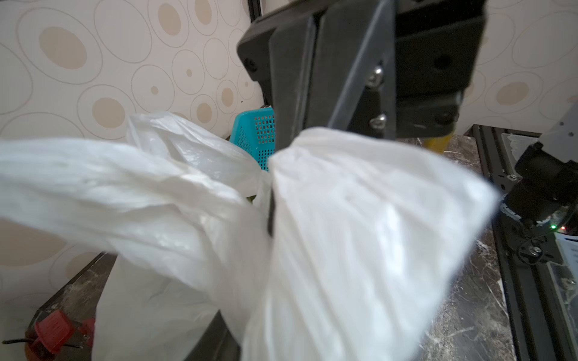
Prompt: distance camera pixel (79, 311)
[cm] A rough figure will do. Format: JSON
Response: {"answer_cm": 36}

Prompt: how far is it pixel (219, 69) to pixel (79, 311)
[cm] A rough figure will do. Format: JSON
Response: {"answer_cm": 64}

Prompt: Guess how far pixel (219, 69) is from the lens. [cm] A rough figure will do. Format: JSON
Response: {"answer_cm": 65}

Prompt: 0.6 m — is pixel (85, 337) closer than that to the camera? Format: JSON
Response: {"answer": true}

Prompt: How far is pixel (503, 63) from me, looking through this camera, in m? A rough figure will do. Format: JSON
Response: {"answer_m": 0.52}

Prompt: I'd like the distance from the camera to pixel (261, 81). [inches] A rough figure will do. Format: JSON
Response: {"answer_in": 4}

